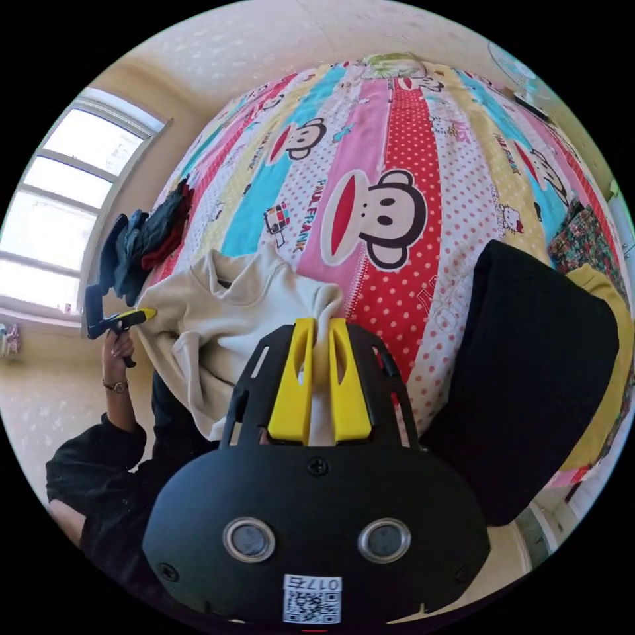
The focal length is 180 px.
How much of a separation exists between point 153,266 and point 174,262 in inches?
6.72

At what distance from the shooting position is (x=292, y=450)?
0.048m

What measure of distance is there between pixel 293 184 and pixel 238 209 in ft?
0.496

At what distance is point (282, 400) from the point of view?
0.068m

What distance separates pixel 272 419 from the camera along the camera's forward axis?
0.202 feet

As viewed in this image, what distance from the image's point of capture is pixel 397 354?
0.226 m

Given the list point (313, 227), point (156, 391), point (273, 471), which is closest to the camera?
point (273, 471)

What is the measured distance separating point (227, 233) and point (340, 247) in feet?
0.945

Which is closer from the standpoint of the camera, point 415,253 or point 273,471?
point 273,471

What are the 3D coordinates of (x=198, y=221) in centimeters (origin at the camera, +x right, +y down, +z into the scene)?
(-36.5, -30.6, 44.9)

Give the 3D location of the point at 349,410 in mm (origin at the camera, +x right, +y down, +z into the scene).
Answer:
(12, 34, 65)

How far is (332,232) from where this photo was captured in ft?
0.933

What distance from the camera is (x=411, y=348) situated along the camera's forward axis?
0.724 feet

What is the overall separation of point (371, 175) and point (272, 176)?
0.245 metres

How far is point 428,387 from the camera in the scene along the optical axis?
206 mm

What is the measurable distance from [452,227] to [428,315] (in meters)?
0.144

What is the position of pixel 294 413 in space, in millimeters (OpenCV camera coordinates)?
(-8, 34, 64)

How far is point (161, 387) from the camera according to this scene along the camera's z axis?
43.0 cm

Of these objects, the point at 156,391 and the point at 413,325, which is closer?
the point at 413,325

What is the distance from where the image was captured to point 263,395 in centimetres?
7.0

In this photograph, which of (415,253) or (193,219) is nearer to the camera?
(415,253)

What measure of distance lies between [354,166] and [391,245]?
7.82 inches

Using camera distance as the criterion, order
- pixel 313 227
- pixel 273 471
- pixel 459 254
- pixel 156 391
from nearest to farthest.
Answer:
pixel 273 471 < pixel 459 254 < pixel 313 227 < pixel 156 391
